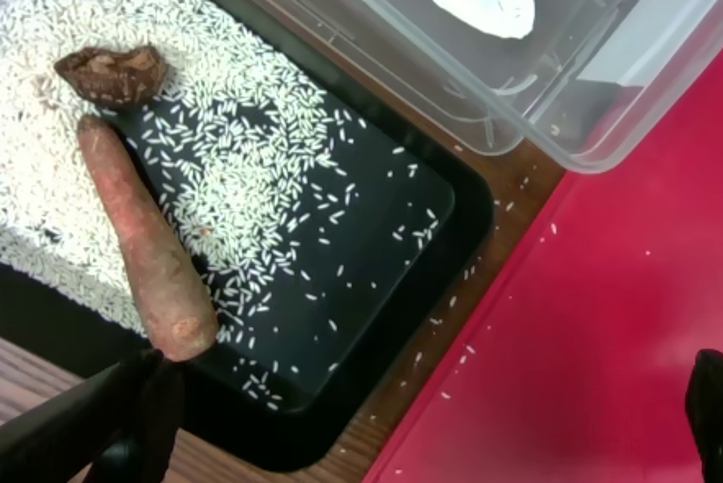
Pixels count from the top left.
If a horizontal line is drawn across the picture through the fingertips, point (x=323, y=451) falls below it.
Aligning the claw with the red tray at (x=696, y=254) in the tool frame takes 172 millimetres to the right and 120 millimetres down.
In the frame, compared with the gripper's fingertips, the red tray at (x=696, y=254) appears higher.
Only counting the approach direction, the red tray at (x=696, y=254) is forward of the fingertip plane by 225 millimetres.
